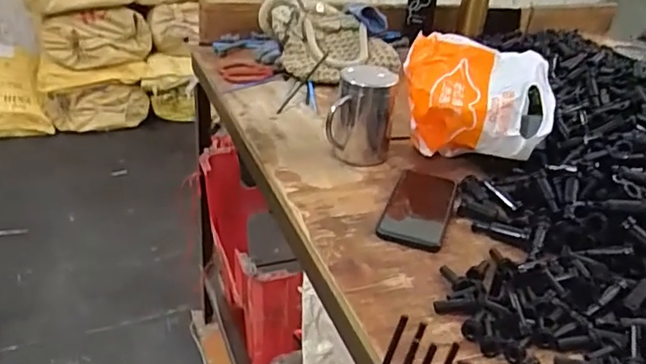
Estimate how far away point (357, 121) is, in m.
0.728
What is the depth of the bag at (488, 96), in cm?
77.7
